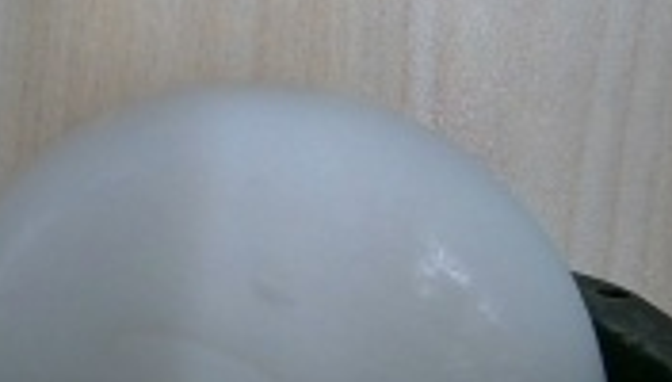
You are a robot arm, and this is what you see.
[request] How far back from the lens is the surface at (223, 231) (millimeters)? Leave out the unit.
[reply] 66
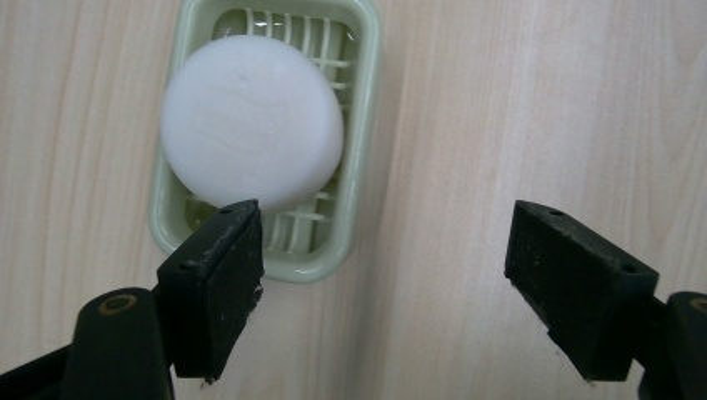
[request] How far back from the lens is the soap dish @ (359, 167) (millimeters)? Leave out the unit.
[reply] 144
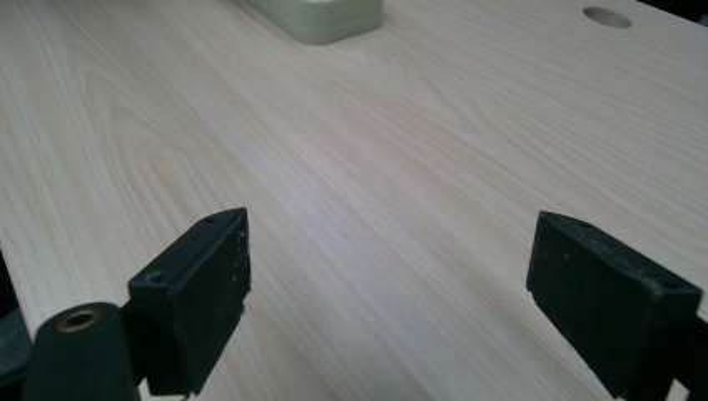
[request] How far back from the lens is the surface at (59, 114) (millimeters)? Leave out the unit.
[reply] 205
